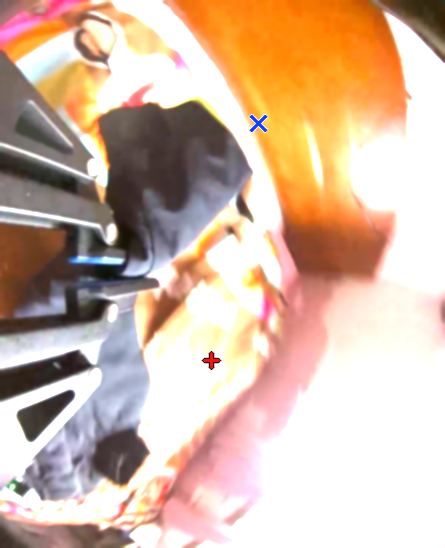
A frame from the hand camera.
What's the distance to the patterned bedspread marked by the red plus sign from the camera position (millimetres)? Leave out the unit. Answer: 619
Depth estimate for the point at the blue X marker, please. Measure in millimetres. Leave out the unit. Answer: 476
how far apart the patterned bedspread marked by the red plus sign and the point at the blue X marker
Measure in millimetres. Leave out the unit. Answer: 718
